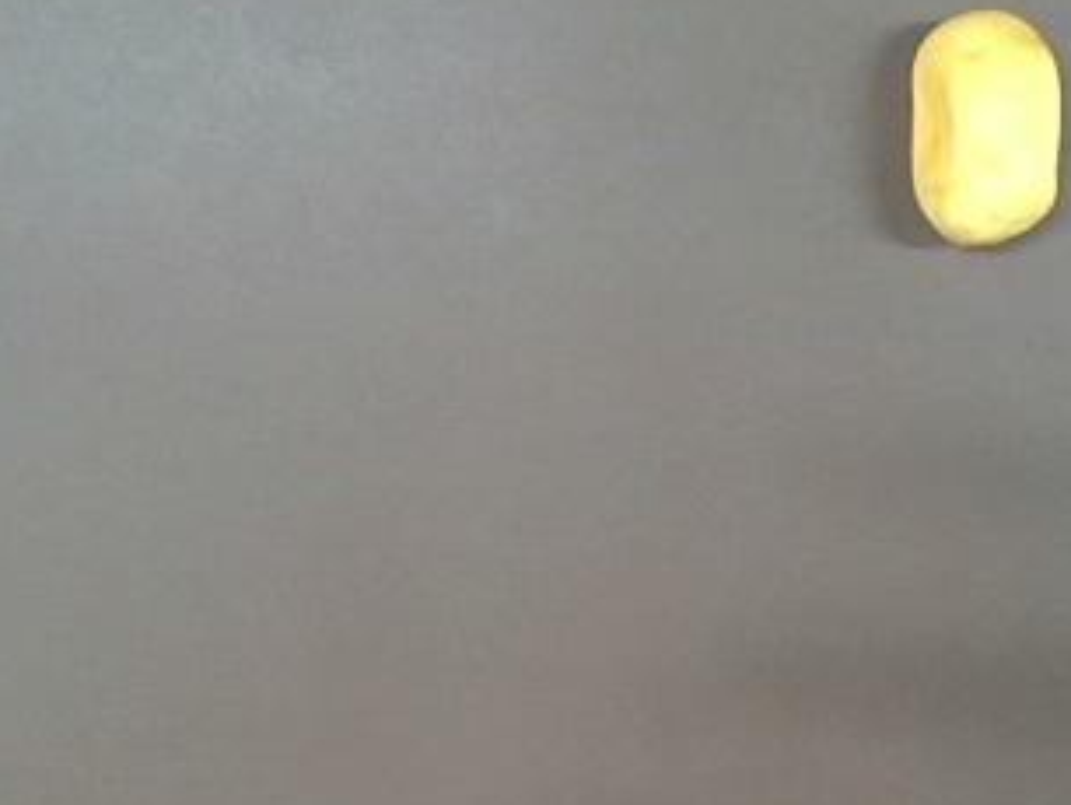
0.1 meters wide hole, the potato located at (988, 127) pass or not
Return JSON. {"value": true}
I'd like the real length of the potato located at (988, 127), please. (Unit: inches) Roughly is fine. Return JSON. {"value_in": 4}
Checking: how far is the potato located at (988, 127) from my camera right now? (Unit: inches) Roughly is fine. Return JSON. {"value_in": 21}
